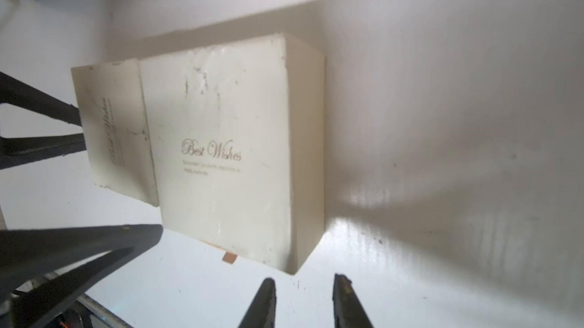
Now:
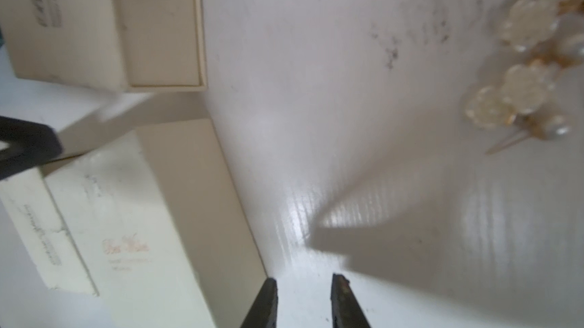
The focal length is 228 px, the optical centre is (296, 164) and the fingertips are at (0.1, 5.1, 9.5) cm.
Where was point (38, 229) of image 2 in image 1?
[110, 125]
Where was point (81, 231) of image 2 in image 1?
[162, 125]
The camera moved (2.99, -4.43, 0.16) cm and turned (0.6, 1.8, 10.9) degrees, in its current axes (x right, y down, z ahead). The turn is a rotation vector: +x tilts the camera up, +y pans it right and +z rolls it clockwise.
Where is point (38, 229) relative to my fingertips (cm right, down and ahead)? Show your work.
In image 1: (110, 125)
Lens distortion: small, but non-square pixels can throw off triangulation
Depth ≈ 14.2 cm
Right of the camera ≈ -16.1 cm
Down from the camera ≈ 3.8 cm
From the fingertips = (right, down, depth) - fingertips = (-16.1, 3.8, 14.2) - (0.1, 5.1, 9.5) = (-16.2, -1.3, 4.7) cm
Is that point where the fingertips would close? no
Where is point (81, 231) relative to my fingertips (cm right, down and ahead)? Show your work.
In image 1: (162, 125)
Lens distortion: small, but non-square pixels can throw off triangulation
Depth ≈ 11.7 cm
Right of the camera ≈ -11.1 cm
Down from the camera ≈ 3.2 cm
From the fingertips = (right, down, depth) - fingertips = (-11.1, 3.2, 11.7) - (0.1, 5.1, 9.5) = (-11.2, -1.9, 2.2) cm
Is that point where the fingertips would close? no
